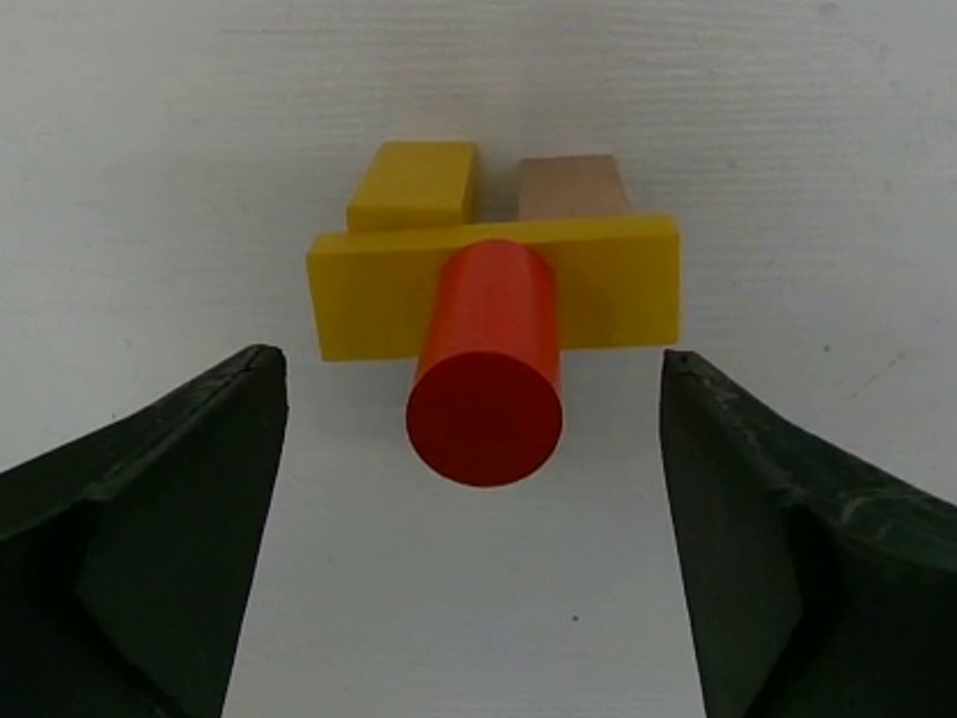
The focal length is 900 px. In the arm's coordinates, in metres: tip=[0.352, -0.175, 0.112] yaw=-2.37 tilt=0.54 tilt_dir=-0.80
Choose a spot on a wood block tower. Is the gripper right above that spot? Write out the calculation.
Wood block tower: at (485, 294)
Spot straight below the gripper: (469, 369)
Offset right in the image: about 0.003 m
Offset up in the image: about 0.007 m
Image right, in the arm's axes = (cos(yaw), sin(yaw)) = (cos(-2.37), sin(-2.37)) = (-0.717, -0.697)
Image up, in the arm's axes = (-sin(yaw), cos(yaw)) = (0.697, -0.717)
Move = offset right * image right + offset up * image up = 0.003 * (-0.717, -0.697) + 0.007 * (0.697, -0.717) = (0.003, -0.007) m
New position = tip + move = (0.352, -0.175) + (0.003, -0.007) = (0.355, -0.182) m
Distance to move = sqrt(0.003^2 + (-0.007)^2) = 0.008 m
Lined up (within 0.02 m)? 0.008 < 0.02, so yes
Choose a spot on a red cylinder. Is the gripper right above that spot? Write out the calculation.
Red cylinder: at (485, 379)
Spot straight below the gripper: (469, 369)
Offset right in the image: about 0.003 m
Offset up in the image: about 0.005 m
Image right, in the arm's axes = (cos(yaw), sin(yaw)) = (cos(-2.37), sin(-2.37)) = (-0.717, -0.697)
Image up, in the arm's axes = (-sin(yaw), cos(yaw)) = (0.697, -0.717)
Move = offset right * image right + offset up * image up = 0.003 * (-0.717, -0.697) + 0.005 * (0.697, -0.717) = (0.001, -0.006) m
New position = tip + move = (0.352, -0.175) + (0.001, -0.006) = (0.353, -0.181) m
Distance to move = sqrt(0.001^2 + (-0.006)^2) = 0.006 m
Lined up (within 0.02 m)? 0.006 < 0.02, so yes
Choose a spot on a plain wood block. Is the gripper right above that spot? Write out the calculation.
Plain wood block: at (570, 189)
Spot straight below the gripper: (469, 369)
Offset right in the image: about 0.021 m
Offset up in the image: about 0.012 m
Image right, in the arm's axes = (cos(yaw), sin(yaw)) = (cos(-2.37), sin(-2.37)) = (-0.717, -0.697)
Image up, in the arm's axes = (-sin(yaw), cos(yaw)) = (0.697, -0.717)
Move = offset right * image right + offset up * image up = 0.021 * (-0.717, -0.697) + 0.012 * (0.697, -0.717) = (-0.007, -0.023) m
New position = tip + move = (0.352, -0.175) + (-0.007, -0.023) = (0.345, -0.198) m
Distance to move = sqrt((-0.007)^2 + (-0.023)^2) = 0.024 m
Lined up (within 0.02 m)? 0.024 >= 0.02, so no
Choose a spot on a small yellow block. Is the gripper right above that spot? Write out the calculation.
Small yellow block: at (416, 184)
Spot straight below the gripper: (469, 369)
Offset right in the image: about -0.014 m
Offset up in the image: about 0.015 m
Image right, in the arm's axes = (cos(yaw), sin(yaw)) = (cos(-2.37), sin(-2.37)) = (-0.717, -0.697)
Image up, in the arm's axes = (-sin(yaw), cos(yaw)) = (0.697, -0.717)
Move = offset right * image right + offset up * image up = -0.014 * (-0.717, -0.697) + 0.015 * (0.697, -0.717) = (0.020, -0.001) m
New position = tip + move = (0.352, -0.175) + (0.020, -0.001) = (0.372, -0.176) m
Distance to move = sqrt(0.020^2 + (-0.001)^2) = 0.02002 m
Lined up (within 0.02 m)? 0.02002 >= 0.02, so no
